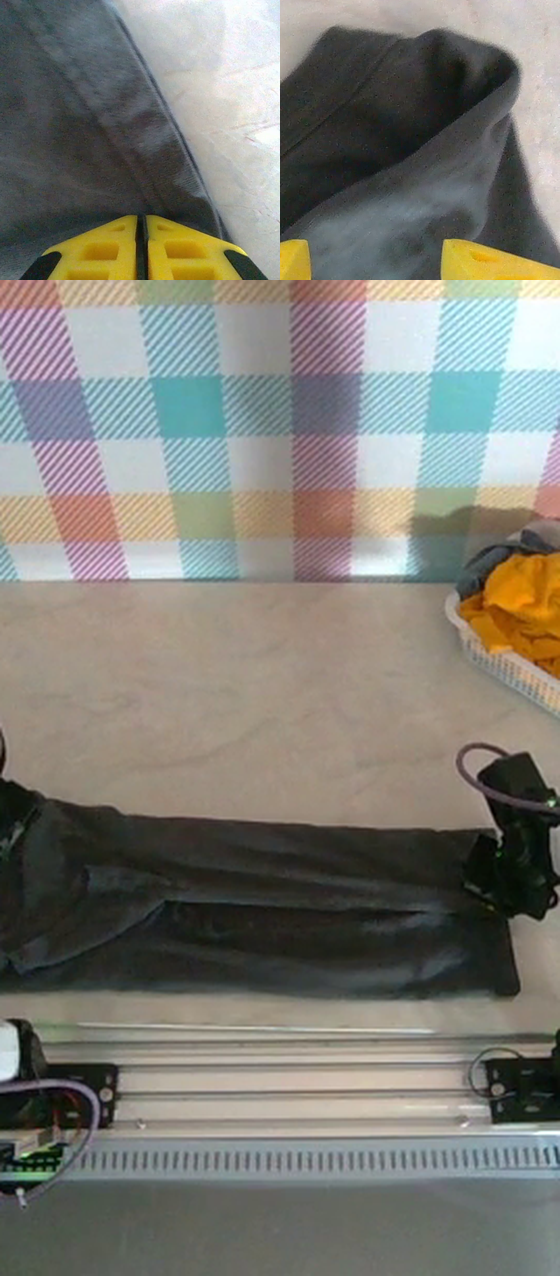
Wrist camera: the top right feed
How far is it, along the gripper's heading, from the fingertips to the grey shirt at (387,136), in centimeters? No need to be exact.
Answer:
7 centimeters
